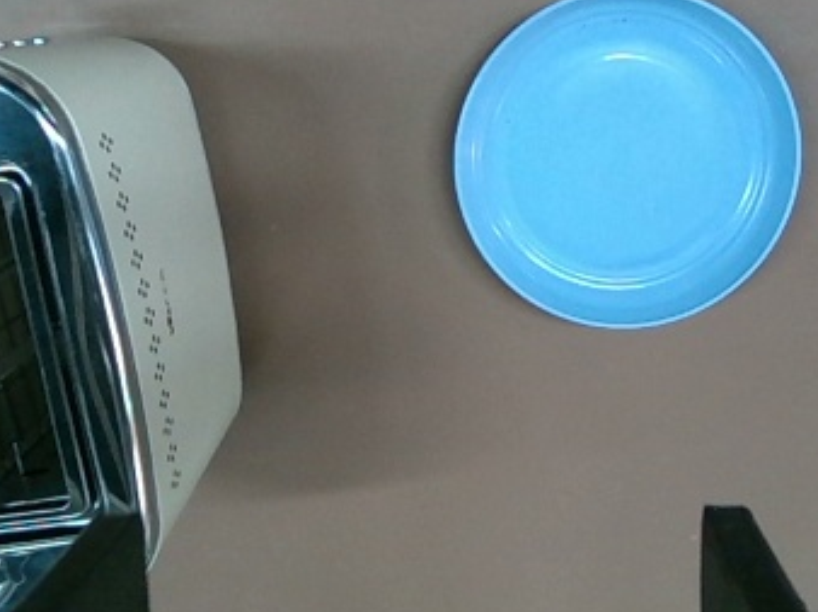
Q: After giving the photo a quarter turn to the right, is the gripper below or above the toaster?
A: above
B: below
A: B: below
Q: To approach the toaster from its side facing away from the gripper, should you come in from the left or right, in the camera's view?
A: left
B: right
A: A: left
